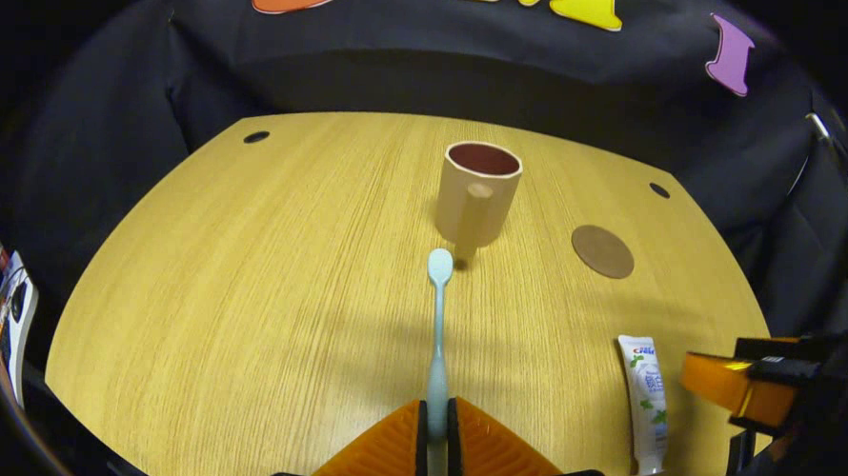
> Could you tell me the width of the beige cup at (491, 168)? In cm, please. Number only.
6.9
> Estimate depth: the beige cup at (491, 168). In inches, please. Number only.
11.9
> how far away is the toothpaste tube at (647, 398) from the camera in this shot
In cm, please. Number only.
19.5
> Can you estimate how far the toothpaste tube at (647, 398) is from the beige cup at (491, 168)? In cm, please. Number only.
29.7
